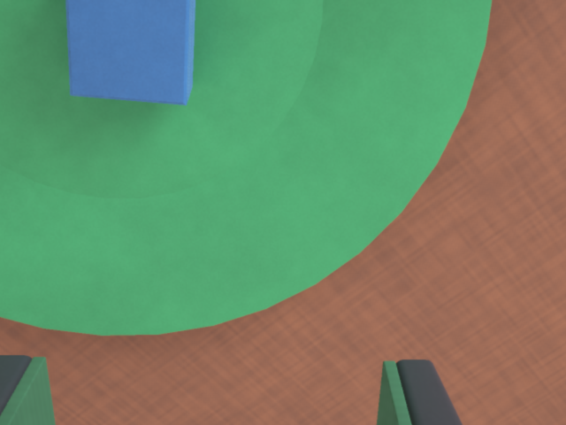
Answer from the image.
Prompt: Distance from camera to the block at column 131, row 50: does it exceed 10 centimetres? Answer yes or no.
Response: yes

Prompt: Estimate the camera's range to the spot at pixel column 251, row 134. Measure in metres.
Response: ~0.231 metres

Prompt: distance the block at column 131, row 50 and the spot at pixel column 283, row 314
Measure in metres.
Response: ~0.126 metres

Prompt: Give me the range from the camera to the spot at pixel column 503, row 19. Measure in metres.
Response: ~0.222 metres

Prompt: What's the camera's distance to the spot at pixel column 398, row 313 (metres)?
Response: ~0.274 metres

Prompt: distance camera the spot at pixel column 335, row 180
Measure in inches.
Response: ~9.1 inches

